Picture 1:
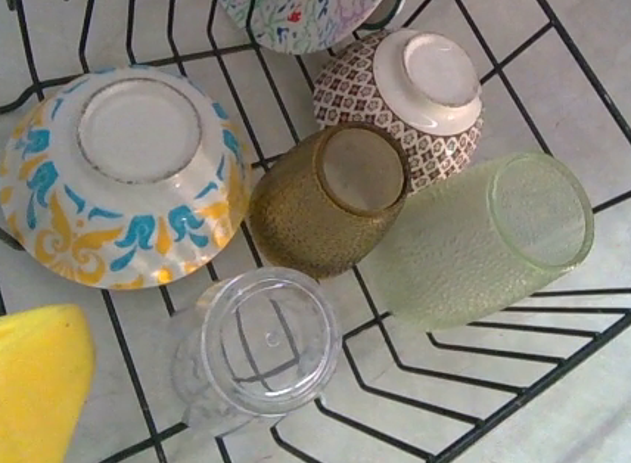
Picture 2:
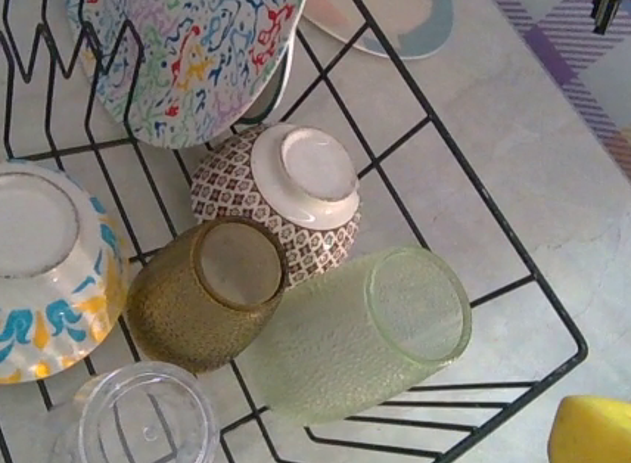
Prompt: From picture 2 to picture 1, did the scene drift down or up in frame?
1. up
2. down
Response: 1

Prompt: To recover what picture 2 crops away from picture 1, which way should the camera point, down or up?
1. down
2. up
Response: 1

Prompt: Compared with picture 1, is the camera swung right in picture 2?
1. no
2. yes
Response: 2

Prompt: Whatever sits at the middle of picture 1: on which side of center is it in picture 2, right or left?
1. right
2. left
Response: 2

